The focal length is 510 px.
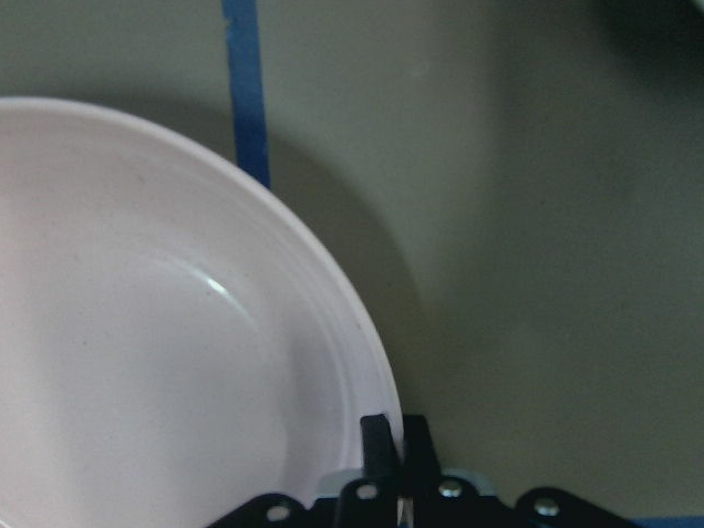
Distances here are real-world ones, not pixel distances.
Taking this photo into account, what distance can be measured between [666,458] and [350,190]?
164 millimetres

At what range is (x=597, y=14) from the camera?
0.539ft

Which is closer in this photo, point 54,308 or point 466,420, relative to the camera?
point 54,308

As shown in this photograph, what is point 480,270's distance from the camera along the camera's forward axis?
18.7cm

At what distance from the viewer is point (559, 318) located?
190 millimetres

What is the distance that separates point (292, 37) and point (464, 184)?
0.249 feet

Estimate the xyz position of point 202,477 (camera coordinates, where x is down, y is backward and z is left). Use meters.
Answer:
(0.080, -0.193, 0.056)

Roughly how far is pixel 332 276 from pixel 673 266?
0.410ft

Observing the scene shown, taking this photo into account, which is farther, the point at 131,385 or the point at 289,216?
the point at 131,385

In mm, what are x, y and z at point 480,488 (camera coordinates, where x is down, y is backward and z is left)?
(53, -120, -30)

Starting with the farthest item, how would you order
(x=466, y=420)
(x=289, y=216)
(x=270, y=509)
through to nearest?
1. (x=466, y=420)
2. (x=289, y=216)
3. (x=270, y=509)

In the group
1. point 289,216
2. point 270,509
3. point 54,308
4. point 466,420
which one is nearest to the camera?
point 270,509

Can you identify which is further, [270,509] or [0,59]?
[0,59]

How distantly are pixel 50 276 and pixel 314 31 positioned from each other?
0.12 meters

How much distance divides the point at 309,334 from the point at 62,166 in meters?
0.10

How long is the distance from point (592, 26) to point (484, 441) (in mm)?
153

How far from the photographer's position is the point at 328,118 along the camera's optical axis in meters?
0.18

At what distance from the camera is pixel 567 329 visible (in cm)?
19.1

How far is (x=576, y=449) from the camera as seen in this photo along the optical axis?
0.20 metres

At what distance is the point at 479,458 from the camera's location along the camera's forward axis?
0.20 metres

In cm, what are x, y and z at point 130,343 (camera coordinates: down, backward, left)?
(2.8, -18.2, 7.9)

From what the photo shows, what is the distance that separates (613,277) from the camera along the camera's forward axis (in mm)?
186

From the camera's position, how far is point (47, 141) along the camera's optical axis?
6.37 inches
